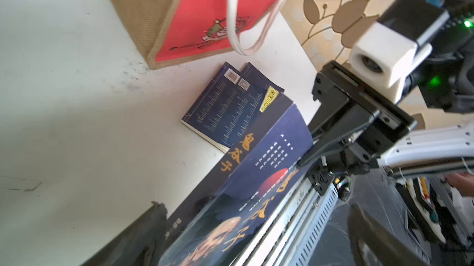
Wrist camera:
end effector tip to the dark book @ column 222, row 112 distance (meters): 0.308
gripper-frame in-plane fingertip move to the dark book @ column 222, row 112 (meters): 0.074 to the left / 0.093 down
